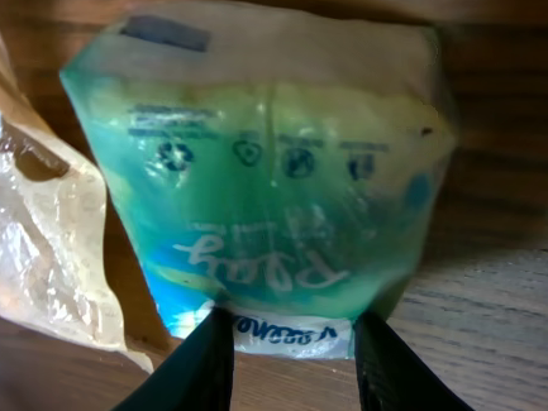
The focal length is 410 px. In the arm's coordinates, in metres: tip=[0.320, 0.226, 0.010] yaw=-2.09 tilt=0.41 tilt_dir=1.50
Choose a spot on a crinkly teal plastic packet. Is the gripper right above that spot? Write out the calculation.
Crinkly teal plastic packet: at (261, 111)
Going straight down, the gripper lands at: (298, 332)
Offset right in the picture ≈ -0.004 m
Offset up in the picture ≈ 0.056 m
Picture right, in the arm's axes = (cos(yaw), sin(yaw)) = (cos(-2.09), sin(-2.09)) = (-0.496, -0.868)
Picture up, in the arm's axes = (-sin(yaw), cos(yaw)) = (0.868, -0.496)
Move = offset right · picture right + offset up · picture up = -0.004 · (-0.496, -0.868) + 0.056 · (0.868, -0.496) = (0.051, -0.024) m
Goal = tip + move = (0.320, 0.226) + (0.051, -0.024) = (0.371, 0.202) m
Length of the move = √(0.051² + (-0.024)²) = 0.056 m
Lined up (within 0.02 m)? 0.056 ≥ 0.02, so no
